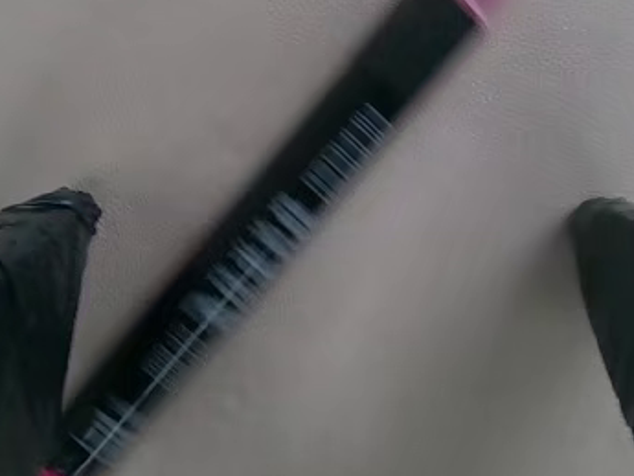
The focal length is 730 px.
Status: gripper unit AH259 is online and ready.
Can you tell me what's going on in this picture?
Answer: A close-up, slightly blurred view shows a long dark stick-shaped item with pale markings and pink at its ends, lying on a plain surface with a gripper finger on either side.
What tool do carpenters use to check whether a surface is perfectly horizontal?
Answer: A spirit level
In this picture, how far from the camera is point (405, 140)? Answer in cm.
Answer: Around 10.7cm
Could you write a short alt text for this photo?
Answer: A blurry, slender pen-like object lies diagonally between two dark gripper fingertips.
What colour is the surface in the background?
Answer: Greyish beige
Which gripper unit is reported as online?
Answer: AH259
